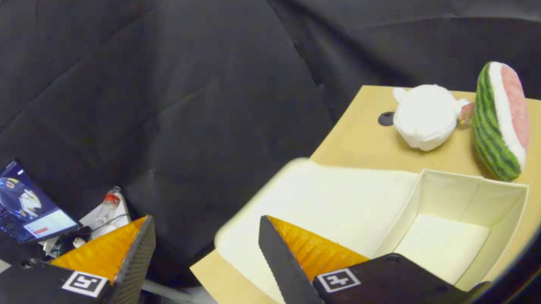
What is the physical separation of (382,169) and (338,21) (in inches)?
21.80

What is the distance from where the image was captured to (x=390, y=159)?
20.81 inches

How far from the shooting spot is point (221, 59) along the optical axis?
76.6 cm

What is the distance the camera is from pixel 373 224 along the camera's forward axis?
1.387 feet

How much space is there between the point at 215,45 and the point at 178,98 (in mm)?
250

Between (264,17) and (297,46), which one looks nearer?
(264,17)

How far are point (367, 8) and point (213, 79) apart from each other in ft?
1.95

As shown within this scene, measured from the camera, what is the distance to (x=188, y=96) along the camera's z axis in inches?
31.19

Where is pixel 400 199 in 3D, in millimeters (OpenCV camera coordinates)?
(264, 119, 432)

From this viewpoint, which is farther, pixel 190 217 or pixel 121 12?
pixel 190 217

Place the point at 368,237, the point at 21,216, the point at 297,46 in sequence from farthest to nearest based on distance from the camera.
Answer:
the point at 297,46, the point at 21,216, the point at 368,237

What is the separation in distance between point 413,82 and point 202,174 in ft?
2.85

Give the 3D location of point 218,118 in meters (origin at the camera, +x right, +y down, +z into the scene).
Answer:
(-0.184, -0.136, 0.862)

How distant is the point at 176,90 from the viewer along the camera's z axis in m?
0.77

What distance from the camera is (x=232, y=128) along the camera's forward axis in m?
0.90

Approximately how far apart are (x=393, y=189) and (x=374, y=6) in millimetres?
585

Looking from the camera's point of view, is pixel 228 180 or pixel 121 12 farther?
pixel 228 180

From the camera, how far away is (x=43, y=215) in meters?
0.52

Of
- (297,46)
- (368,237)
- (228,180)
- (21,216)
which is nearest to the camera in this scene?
(368,237)

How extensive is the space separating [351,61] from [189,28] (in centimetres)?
58.2

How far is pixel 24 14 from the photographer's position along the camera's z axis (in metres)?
0.35

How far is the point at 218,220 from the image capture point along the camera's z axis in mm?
1056

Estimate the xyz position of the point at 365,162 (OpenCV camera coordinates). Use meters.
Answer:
(0.229, 0.036, 0.559)
